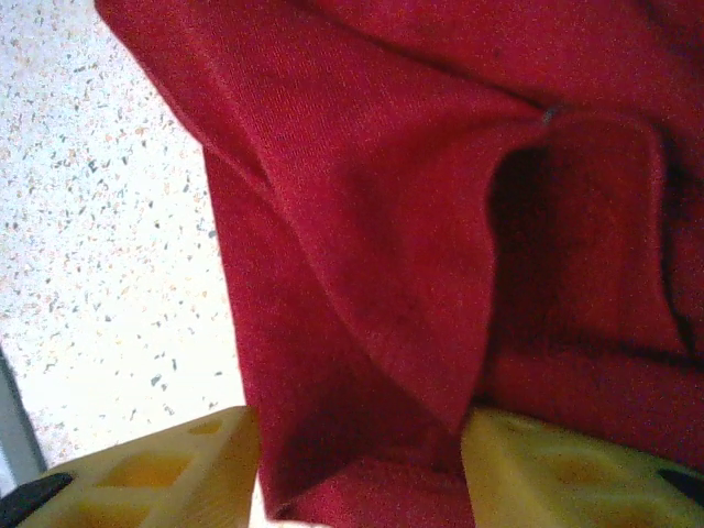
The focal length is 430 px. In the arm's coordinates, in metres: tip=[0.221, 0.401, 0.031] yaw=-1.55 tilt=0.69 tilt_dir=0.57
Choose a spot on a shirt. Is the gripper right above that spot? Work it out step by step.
Shirt: pixel (374, 330)
Spot straight below the gripper: (376, 418)
Offset right in the picture ≈ 0.004 m
Offset up in the picture ≈ 0.021 m
Picture right, in the arm's axes = (cos(yaw), sin(yaw)) = (cos(-1.55), sin(-1.55)) = (0.021, -1.000)
Picture up, in the arm's axes = (-sin(yaw), cos(yaw)) = (1.000, 0.021)
Move = offset right · picture right + offset up · picture up = 0.004 · (0.021, -1.000) + 0.021 · (1.000, 0.021) = (0.021, -0.004) m
Target = tip + move = (0.221, 0.401) + (0.021, -0.004) = (0.242, 0.397) m
Distance to move = √(0.021² + (-0.004)²) = 0.021 m
Lined up (within 0.02 m)? 0.021 ≥ 0.02, so no
